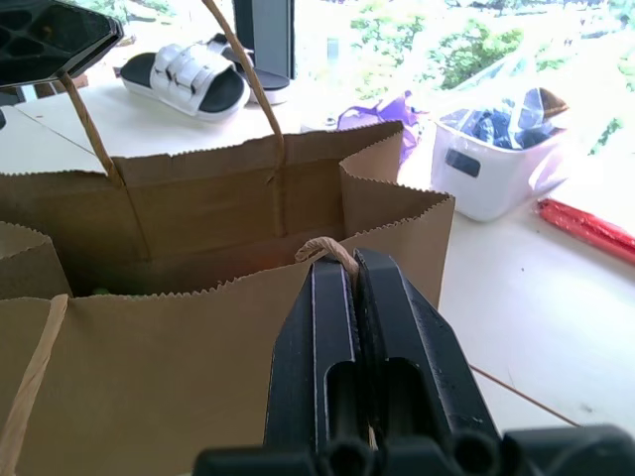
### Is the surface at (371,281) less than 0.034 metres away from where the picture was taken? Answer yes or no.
No

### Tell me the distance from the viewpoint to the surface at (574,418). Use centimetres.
The camera is 24.9 centimetres from the surface at (574,418).

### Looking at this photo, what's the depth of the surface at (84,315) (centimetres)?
Estimated at 11.5 centimetres.

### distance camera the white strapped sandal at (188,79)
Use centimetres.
Close to 55.5 centimetres.

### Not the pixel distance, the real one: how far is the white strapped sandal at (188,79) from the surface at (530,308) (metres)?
About 0.514 metres apart.

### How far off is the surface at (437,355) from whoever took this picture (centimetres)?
About 6.3 centimetres from the camera.

